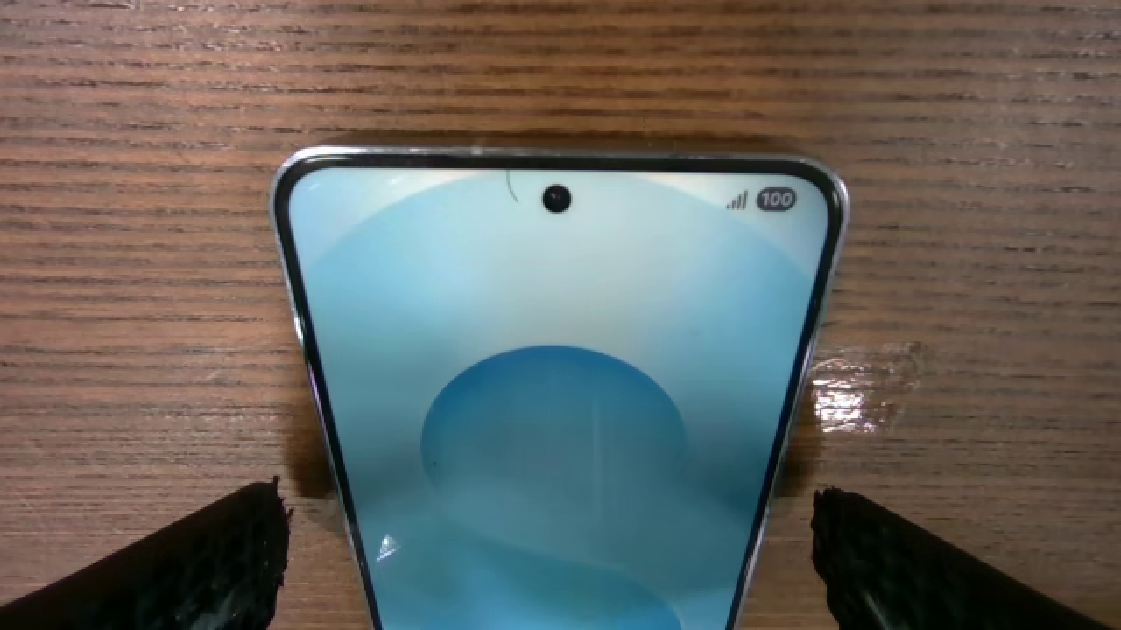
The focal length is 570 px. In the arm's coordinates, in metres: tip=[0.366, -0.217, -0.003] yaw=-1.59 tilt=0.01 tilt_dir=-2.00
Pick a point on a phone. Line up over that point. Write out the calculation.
Phone: pixel (557, 300)
Spot straight below the gripper: (556, 517)
Gap right in the image ≈ 0.000 m
Gap up in the image ≈ 0.040 m
Image right, in the arm's axes = (cos(yaw), sin(yaw)) = (cos(-1.59), sin(-1.59)) = (-0.019, -1.000)
Image up, in the arm's axes = (-sin(yaw), cos(yaw)) = (1.000, -0.019)
Move = gap right × image right + gap up × image up = 0.000 × (-0.019, -1.000) + 0.040 × (1.000, -0.019) = (0.040, -0.001) m
Target = tip + move = (0.366, -0.217) + (0.040, -0.001) = (0.406, -0.218) m
Length of the move = √(0.040² + (-0.001)²) = 0.040 m
Lined up to begin with (within 0.02 m)? 0.040 ≥ 0.02, so no
